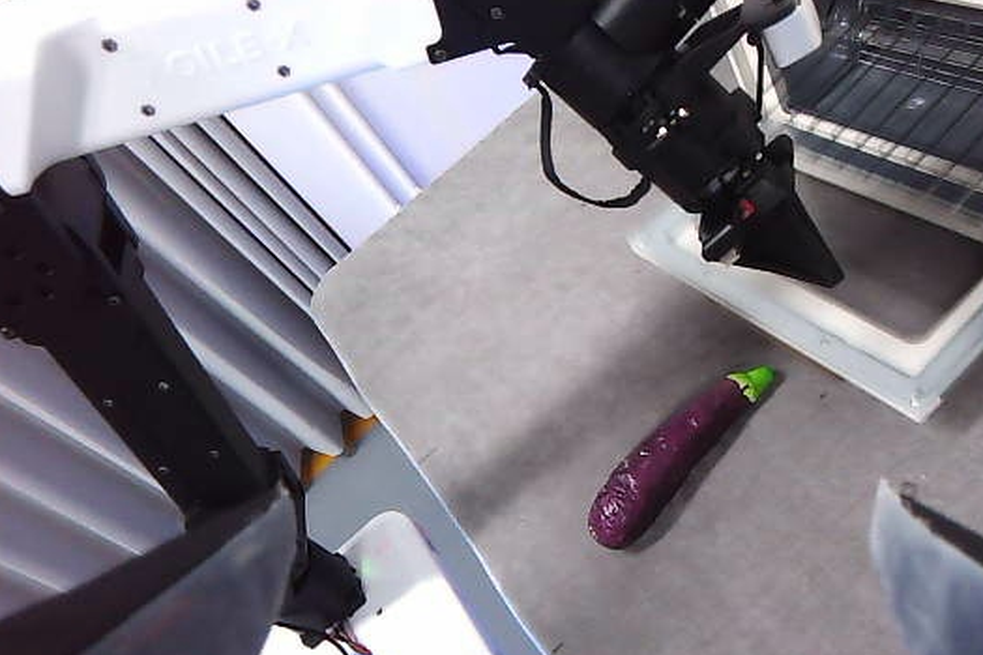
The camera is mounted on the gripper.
Need to know how long the eggplant is before moving on.
Answer:
15.4 cm
Can I get the width of the eggplant?
Answer:
3.4 cm
Could you check which is nearer to the camera, the cream Toshiba oven or the eggplant?
Answer:
the eggplant
